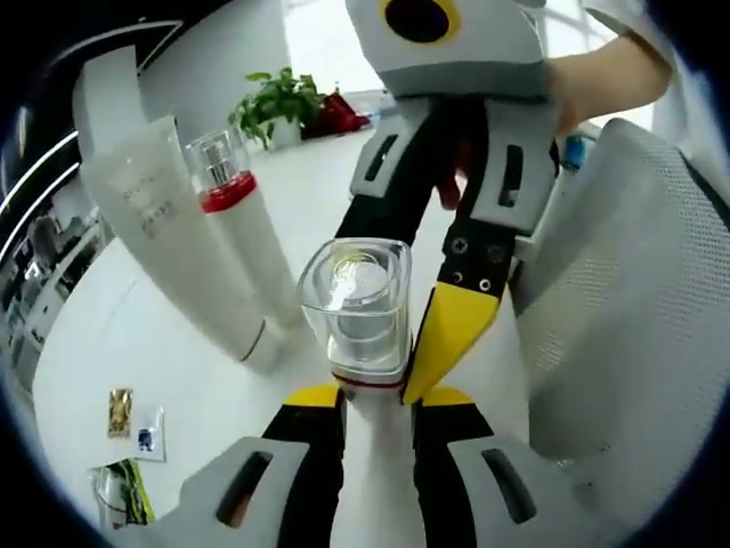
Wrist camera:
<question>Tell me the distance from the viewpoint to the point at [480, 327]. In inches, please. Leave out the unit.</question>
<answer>2.6</answer>
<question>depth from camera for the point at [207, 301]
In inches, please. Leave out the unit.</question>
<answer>4.5</answer>
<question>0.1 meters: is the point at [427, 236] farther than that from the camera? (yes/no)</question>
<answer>yes</answer>
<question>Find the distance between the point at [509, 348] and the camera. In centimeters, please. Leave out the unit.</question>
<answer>16.5</answer>
